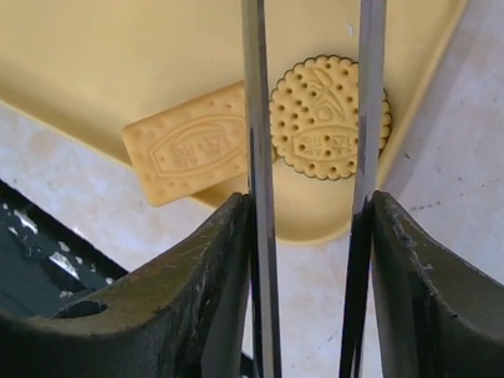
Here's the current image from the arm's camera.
**Question:** Let's figure out how wide the rectangular biscuit is. I need it in meters. Roughly is fine.
**Answer:** About 0.05 m, judging by the image.

**Question:** How far away from the viewer does the rectangular biscuit sit, in meters? Roughly is fine.
**Answer:** Close to 0.22 m.

